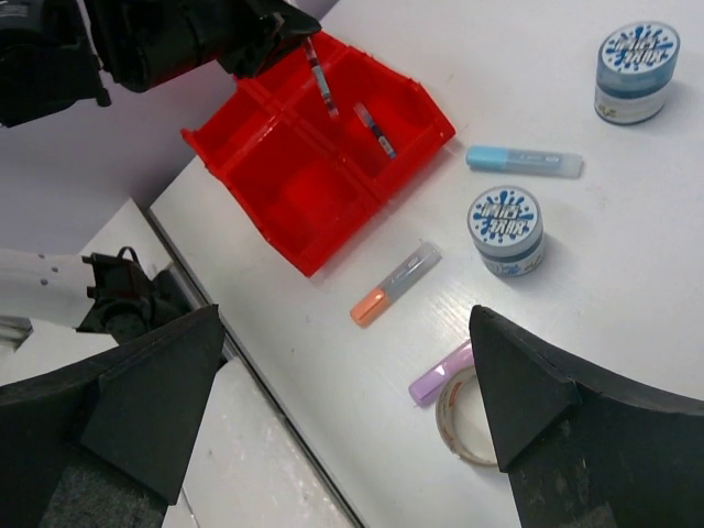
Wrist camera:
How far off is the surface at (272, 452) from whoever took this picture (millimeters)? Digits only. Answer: 458
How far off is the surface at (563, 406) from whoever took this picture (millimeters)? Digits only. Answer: 79
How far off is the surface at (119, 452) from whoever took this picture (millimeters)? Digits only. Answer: 88
